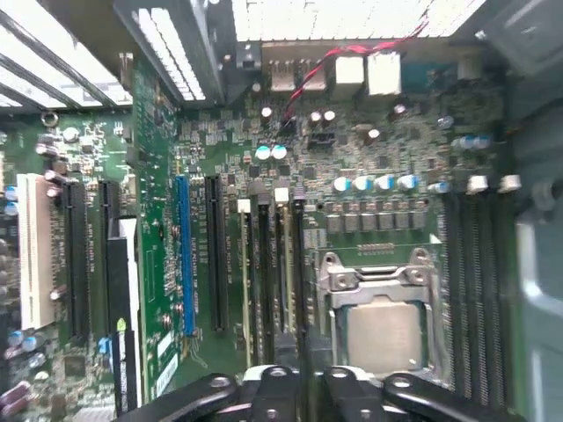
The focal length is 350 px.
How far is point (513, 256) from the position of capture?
8.54 inches

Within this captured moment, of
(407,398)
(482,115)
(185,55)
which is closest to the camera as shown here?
(407,398)

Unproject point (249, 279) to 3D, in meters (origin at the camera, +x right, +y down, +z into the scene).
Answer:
(-0.018, 0.037, 0.207)

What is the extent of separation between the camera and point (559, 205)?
0.191 metres

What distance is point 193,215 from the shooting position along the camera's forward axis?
0.685 ft

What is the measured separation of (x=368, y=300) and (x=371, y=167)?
0.080 m

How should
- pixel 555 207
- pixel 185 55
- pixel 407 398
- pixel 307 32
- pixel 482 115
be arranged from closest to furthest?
pixel 407 398, pixel 185 55, pixel 307 32, pixel 555 207, pixel 482 115

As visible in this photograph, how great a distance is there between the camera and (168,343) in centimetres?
16.5

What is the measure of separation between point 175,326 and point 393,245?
13.4cm

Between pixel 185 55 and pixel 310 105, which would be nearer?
pixel 185 55

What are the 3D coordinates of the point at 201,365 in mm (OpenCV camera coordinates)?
(-47, 89, 207)

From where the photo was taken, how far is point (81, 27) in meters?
0.120

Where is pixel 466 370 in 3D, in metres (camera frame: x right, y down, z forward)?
(0.115, 0.095, 0.212)

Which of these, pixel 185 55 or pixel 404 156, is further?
pixel 404 156

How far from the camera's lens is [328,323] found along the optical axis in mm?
209

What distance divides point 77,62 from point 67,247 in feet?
0.335

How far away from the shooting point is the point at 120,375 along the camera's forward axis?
0.451ft

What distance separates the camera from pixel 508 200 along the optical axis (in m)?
0.217

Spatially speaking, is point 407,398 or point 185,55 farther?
point 185,55

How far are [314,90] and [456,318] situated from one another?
0.163 metres

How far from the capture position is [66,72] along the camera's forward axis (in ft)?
0.521

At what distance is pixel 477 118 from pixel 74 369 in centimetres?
29.0

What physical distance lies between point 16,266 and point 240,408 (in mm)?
184
